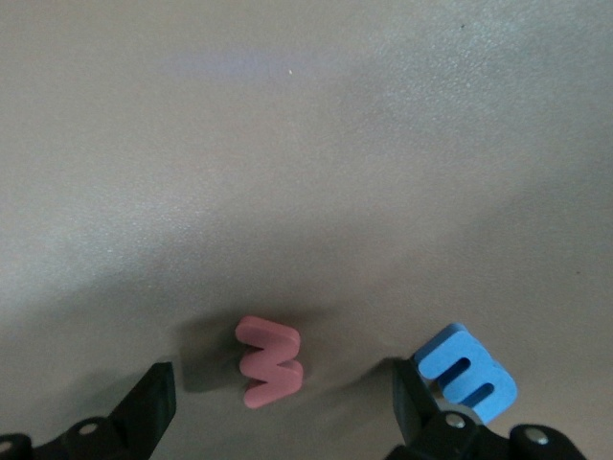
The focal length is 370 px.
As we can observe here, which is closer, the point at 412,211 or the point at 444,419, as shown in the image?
the point at 444,419

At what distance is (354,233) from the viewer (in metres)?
0.14

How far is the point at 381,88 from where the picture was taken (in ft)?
0.43

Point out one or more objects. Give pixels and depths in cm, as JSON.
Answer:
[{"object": "blue letter", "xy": [467, 375], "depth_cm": 13.9}]

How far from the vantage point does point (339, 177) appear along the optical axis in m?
0.14

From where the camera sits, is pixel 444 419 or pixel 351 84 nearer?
pixel 444 419

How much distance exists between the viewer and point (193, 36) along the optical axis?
0.13 metres

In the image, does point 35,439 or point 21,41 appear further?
point 35,439

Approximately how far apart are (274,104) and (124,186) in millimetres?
67

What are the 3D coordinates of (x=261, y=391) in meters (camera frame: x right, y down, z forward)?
(-0.019, 0.064, 0.147)

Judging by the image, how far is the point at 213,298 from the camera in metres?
0.15

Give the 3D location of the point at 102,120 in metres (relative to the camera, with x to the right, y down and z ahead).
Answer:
(-0.079, -0.043, 0.140)

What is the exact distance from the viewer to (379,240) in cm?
14.1

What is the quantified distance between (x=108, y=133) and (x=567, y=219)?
6.90 inches

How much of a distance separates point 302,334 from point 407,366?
4.2 centimetres

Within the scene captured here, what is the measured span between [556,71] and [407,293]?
9.4 centimetres

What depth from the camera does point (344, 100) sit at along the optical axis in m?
0.13

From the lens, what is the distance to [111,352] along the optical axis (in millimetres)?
156
